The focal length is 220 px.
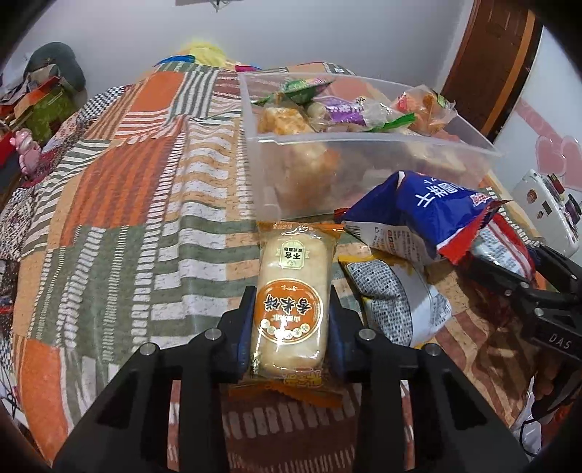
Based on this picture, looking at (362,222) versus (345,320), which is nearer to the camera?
(345,320)

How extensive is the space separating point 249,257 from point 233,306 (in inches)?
1.37

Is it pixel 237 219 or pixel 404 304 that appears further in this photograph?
pixel 237 219

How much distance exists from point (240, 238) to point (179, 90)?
1.648 feet

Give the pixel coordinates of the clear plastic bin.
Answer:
(363, 170)

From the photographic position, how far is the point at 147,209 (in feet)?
0.593

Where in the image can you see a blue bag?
(429,218)

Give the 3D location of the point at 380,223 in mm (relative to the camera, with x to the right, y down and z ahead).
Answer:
(57, -8, 135)

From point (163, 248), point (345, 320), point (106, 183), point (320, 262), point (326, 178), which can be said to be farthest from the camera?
point (106, 183)

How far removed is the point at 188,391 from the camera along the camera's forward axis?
0.156 ft

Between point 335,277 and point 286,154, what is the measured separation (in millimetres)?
79

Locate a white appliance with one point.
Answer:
(546,211)

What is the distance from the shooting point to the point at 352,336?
77mm

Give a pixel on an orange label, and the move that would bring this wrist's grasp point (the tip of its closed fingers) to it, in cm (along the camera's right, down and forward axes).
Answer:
[291, 291], offset (0.0, -0.9, -2.9)

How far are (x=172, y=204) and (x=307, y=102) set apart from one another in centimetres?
15.0

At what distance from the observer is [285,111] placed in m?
0.154

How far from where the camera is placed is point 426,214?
90mm

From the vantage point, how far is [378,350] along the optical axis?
6.6cm

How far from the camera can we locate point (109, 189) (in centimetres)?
18.6

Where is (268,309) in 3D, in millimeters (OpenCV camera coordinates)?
(-10, 33, 96)

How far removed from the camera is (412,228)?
0.099 m

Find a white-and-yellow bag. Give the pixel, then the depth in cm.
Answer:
(400,305), 10.0 cm
